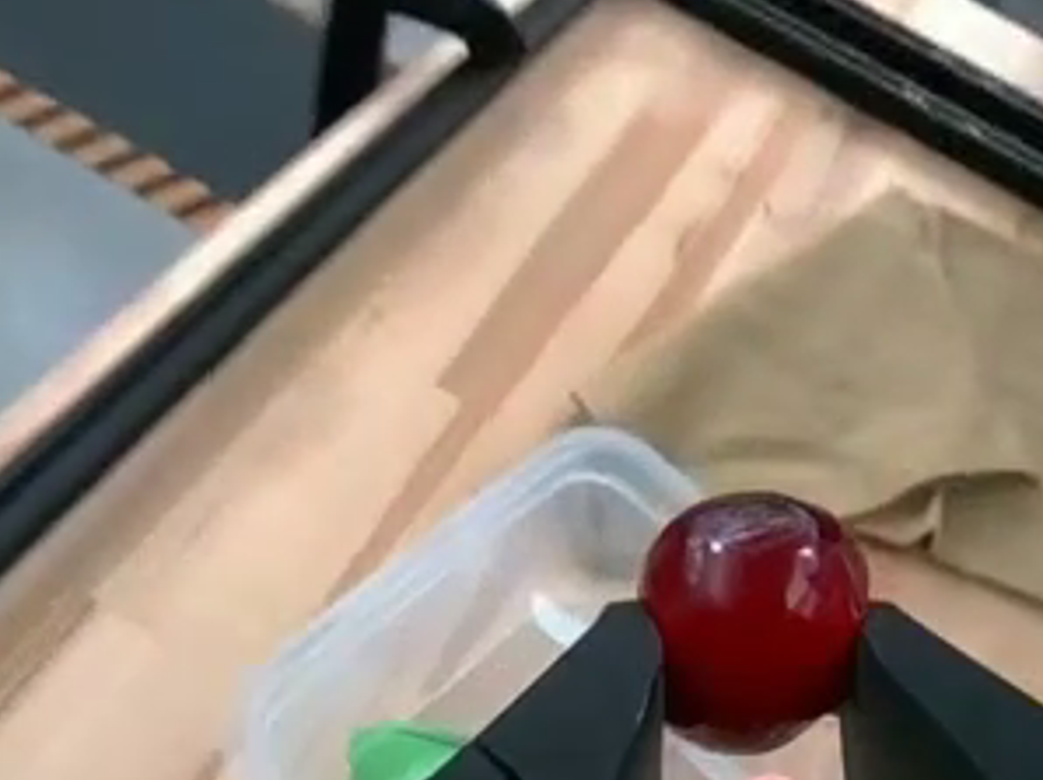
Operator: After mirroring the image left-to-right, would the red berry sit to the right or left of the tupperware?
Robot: Left.
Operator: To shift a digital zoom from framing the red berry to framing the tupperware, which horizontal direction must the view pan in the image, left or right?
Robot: Left.
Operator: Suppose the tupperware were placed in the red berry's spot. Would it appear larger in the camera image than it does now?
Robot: Yes.
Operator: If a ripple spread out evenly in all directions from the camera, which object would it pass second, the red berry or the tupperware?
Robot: The tupperware.
